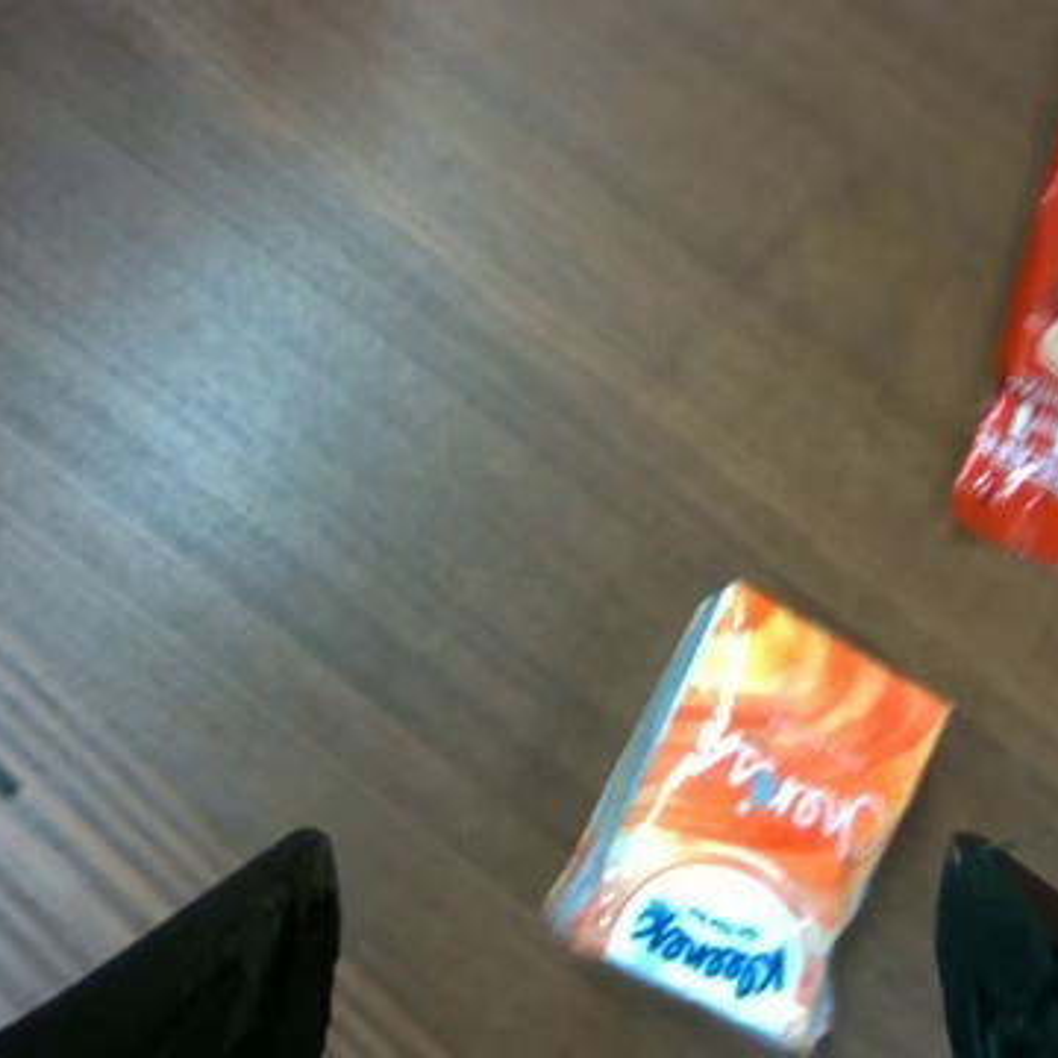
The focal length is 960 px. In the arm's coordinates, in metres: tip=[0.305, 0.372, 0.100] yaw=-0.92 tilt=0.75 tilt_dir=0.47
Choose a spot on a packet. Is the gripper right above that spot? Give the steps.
Packet: at (709, 891)
Where the gripper would land: (548, 851)
Gap right in the picture: about 0.027 m
Gap up in the picture: about -0.006 m
Picture right, in the arm's axes = (cos(yaw), sin(yaw)) = (cos(-0.92), sin(-0.92)) = (0.606, -0.796)
Picture up, in the arm's axes = (-sin(yaw), cos(yaw)) = (0.796, 0.606)
Move = gap right * picture right + gap up * picture up = 0.027 * (0.606, -0.796) + (-0.006) * (0.796, 0.606) = (0.012, -0.025) m
Goal = tip + move = (0.305, 0.372) + (0.012, -0.025) = (0.317, 0.347) m
Distance to move = sqrt(0.012^2 + (-0.025)^2) = 0.028 m
Lined up (within 0.02 m)? 0.028 >= 0.02, so no
